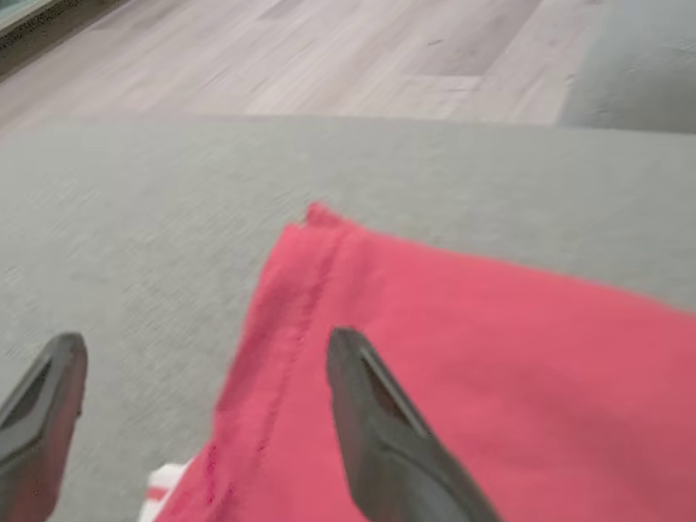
Query: Checking: how far is the spot at pixel (387, 66) from my camera right now?
(A) 1285 mm
(B) 654 mm
Result: (A) 1285 mm
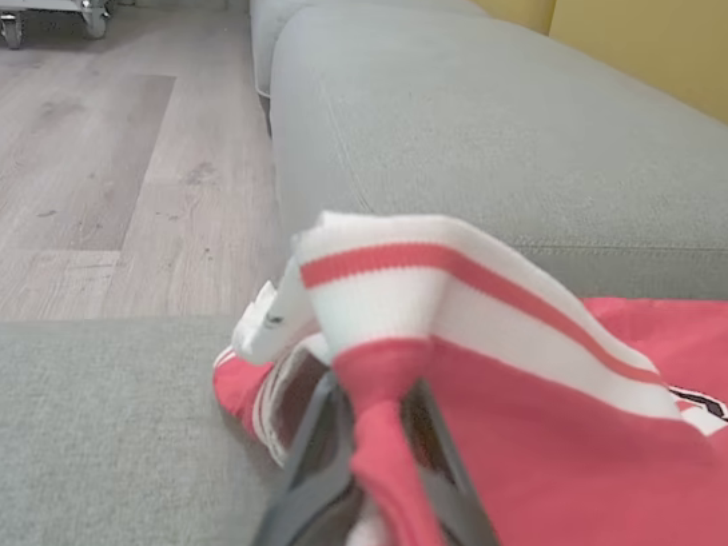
Query: Checking: how far is the spot at pixel (210, 160) from my camera right now?
(A) 12380 mm
(B) 1512 mm
(C) 6143 mm
(D) 3048 mm
Result: (B) 1512 mm
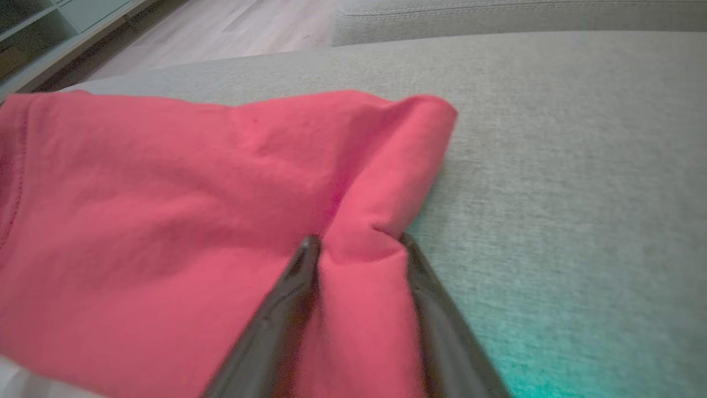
Query: Checking: how far is the spot at pixel (93, 68) from my camera right now?
(A) 2591 mm
(B) 966 mm
(C) 1582 mm
Result: (C) 1582 mm
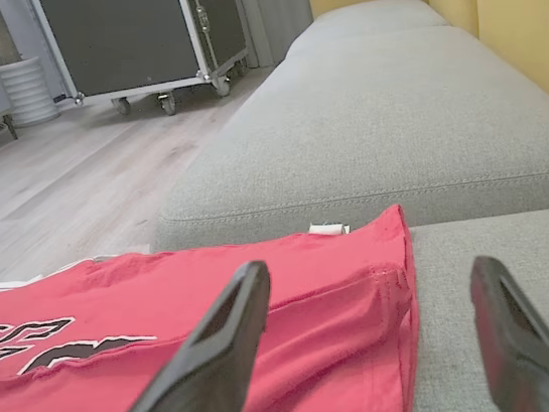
Query: Checking: how far is the spot at pixel (368, 215) from my camera right now?
(A) 524 mm
(B) 351 mm
(C) 782 mm
Result: (A) 524 mm
